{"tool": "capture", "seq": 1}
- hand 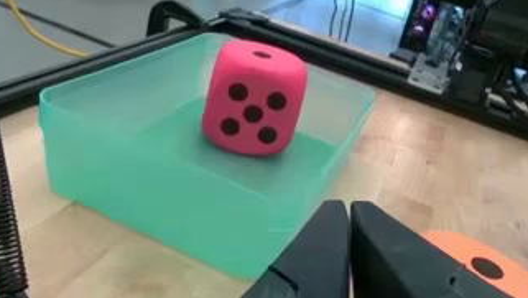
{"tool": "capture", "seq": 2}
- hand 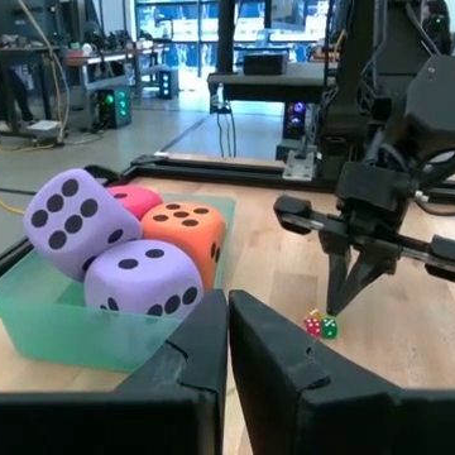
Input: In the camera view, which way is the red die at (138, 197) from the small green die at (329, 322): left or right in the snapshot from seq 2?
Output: left
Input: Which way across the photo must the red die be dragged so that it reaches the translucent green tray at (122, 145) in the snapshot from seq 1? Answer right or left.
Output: left
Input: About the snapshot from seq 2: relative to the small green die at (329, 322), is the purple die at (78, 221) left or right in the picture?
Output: left
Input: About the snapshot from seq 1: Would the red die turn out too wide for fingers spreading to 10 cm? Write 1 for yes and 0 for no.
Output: 0
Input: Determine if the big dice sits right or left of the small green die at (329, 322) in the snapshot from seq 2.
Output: left
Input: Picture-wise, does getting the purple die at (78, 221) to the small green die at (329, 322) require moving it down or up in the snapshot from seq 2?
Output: down
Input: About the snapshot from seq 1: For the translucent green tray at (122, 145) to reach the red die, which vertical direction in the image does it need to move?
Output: up
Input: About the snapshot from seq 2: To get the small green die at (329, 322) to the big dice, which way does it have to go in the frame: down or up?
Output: up
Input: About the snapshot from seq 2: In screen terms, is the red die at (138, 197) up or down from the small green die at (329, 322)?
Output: up
